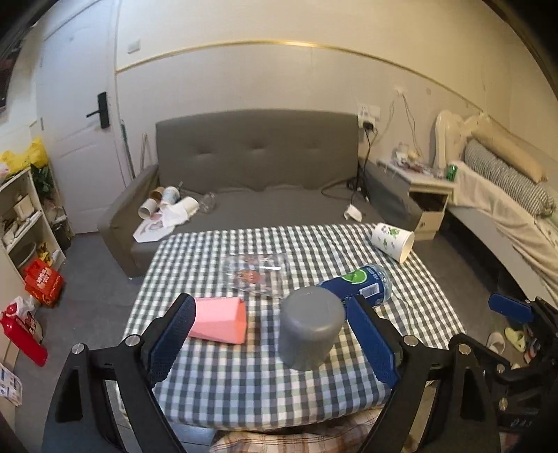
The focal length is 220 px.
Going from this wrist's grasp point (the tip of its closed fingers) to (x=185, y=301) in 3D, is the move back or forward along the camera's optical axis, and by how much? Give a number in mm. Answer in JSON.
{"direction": "back", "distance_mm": 33}

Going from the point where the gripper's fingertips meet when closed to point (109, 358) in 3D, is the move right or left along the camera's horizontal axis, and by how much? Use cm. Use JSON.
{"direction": "left", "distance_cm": 5.9}

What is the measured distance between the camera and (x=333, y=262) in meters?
0.412

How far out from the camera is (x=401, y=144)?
3.706 ft

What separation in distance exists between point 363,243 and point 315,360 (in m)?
0.315

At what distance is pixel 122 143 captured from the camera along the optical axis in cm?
105.0

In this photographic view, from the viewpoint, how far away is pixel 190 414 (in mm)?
184

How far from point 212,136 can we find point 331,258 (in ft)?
3.137

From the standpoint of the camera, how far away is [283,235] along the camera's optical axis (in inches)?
18.95

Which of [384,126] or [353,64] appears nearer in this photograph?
[353,64]

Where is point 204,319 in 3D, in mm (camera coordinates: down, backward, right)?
(101, -249, -83)

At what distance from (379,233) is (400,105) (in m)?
1.266

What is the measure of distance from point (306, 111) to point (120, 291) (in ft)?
4.689

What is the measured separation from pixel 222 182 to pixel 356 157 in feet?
2.581

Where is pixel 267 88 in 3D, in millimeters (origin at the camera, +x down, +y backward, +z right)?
(-842, -991, -17)

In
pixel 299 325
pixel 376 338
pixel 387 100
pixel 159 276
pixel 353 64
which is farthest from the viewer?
pixel 387 100

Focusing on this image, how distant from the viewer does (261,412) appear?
19.4 cm

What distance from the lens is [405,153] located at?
3.707ft

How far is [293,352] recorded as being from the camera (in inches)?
8.48

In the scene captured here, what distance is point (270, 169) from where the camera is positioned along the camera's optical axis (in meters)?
1.134

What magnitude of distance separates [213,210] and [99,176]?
102.8cm

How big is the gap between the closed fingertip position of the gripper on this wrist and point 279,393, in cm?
17.8

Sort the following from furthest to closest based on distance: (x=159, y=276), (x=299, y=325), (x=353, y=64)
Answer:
(x=353, y=64), (x=159, y=276), (x=299, y=325)

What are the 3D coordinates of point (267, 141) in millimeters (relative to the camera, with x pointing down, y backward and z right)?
(-525, -1072, -16)

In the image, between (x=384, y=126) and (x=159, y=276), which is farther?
(x=384, y=126)

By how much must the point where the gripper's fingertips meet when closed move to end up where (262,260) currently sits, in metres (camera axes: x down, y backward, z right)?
(-0.002, -0.192, -0.012)
